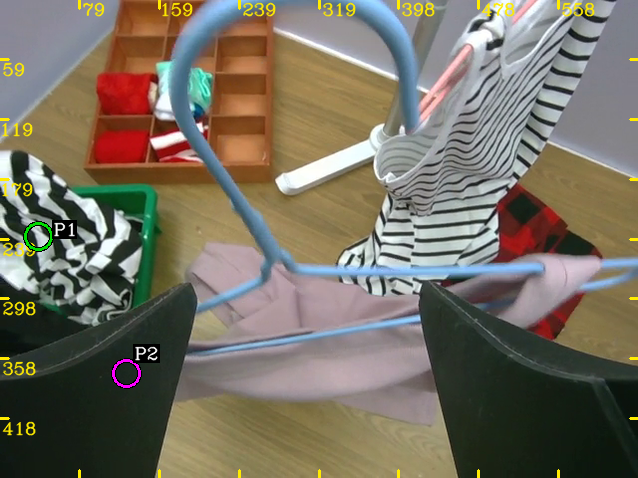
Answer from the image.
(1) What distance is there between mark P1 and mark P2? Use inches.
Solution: About 19.9 inches, straight-line.
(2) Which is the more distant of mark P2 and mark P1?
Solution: Probably mark P1.
